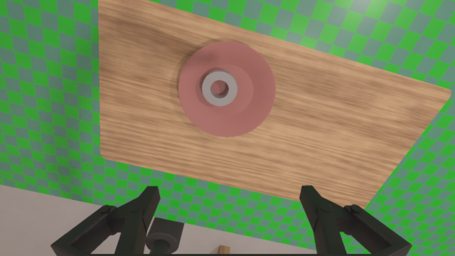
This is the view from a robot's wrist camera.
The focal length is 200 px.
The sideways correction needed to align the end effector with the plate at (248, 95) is 3.6 cm right.
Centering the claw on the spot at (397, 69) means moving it 29.3 cm right and 2.6 cm up.
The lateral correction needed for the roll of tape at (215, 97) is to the left.
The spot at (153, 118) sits 31.6 cm from the gripper's fingertips.
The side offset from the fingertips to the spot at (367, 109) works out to 26.4 cm right.
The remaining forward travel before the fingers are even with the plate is 26.4 cm.
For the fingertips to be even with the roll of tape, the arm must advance 24.6 cm.
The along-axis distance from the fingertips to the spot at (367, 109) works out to 26.4 cm.
